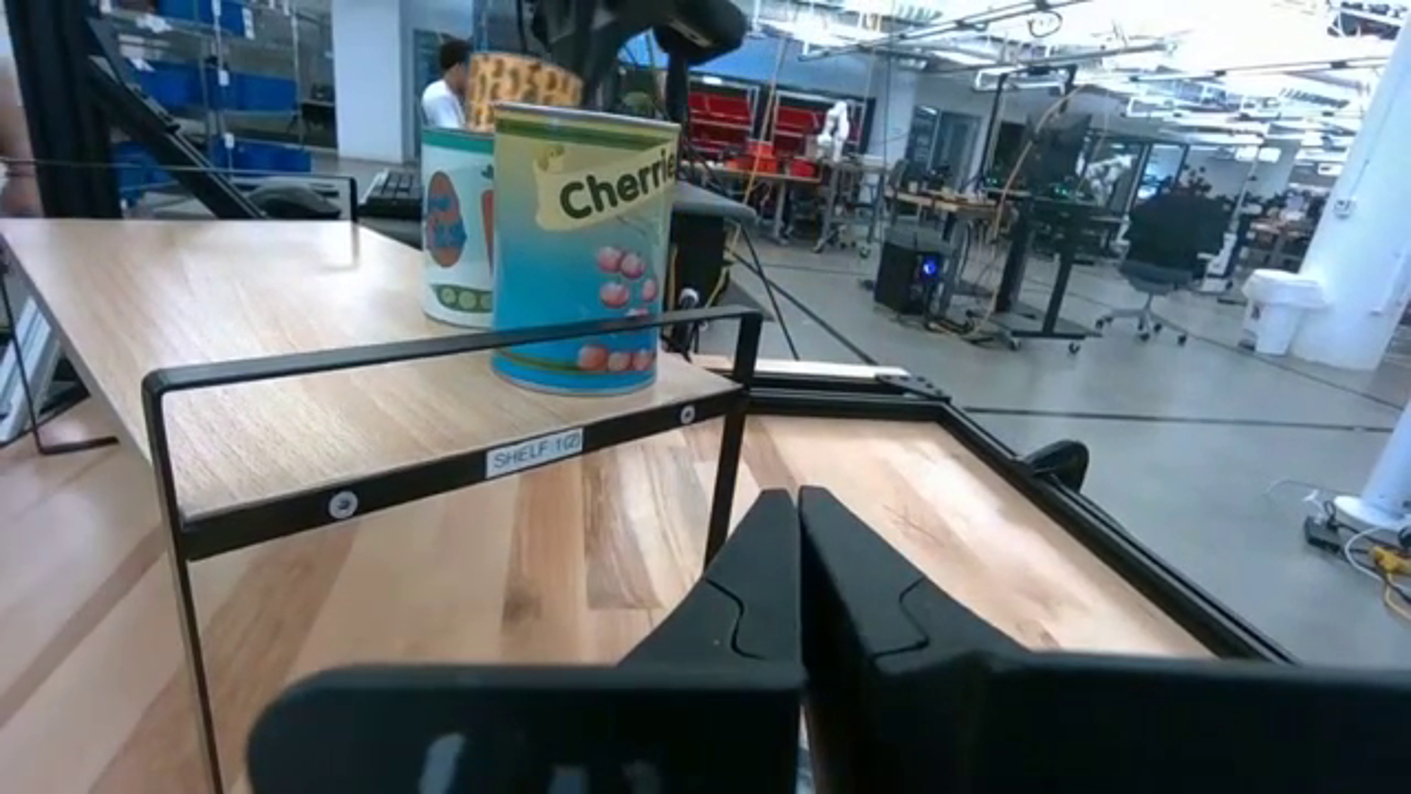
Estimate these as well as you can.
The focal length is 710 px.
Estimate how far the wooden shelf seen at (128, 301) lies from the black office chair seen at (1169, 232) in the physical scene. Roughly 5698 mm.
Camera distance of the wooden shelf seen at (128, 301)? Estimated at 304 mm.
